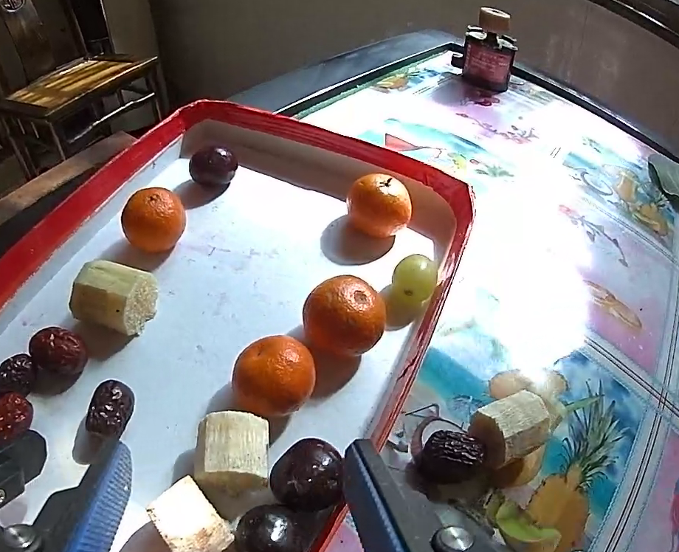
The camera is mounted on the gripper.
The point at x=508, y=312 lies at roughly 9.6 inches from the camera.
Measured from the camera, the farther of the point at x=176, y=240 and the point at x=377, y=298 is the point at x=176, y=240.
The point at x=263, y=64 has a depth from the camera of 61.8 inches.
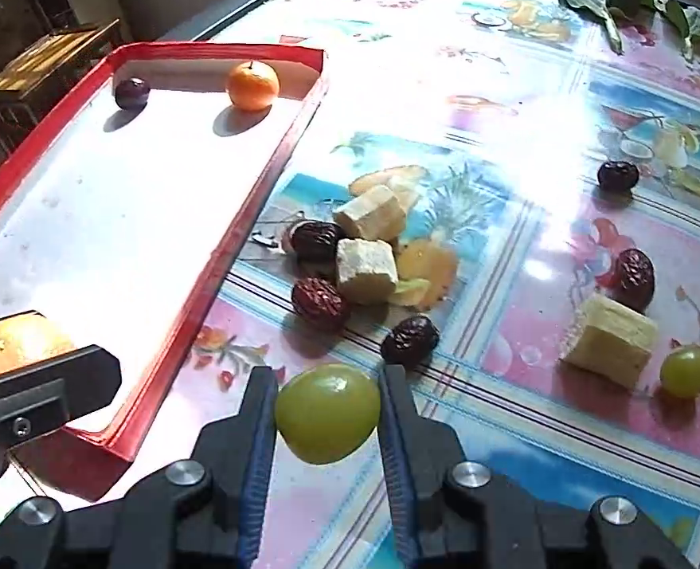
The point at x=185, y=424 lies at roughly 8.2 inches from the camera.
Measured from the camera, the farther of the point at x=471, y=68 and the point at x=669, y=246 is the point at x=471, y=68.
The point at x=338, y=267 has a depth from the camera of 8.8 inches.
